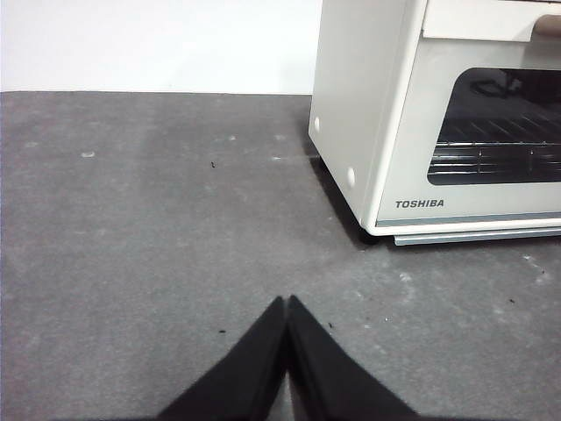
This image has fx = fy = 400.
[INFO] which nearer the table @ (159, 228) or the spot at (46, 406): The spot at (46, 406)
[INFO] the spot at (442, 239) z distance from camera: 33.8 centimeters
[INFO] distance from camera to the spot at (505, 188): 32.2 centimeters
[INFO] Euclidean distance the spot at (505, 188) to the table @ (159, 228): 29.3 centimeters
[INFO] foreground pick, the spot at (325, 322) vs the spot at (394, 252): The spot at (325, 322)
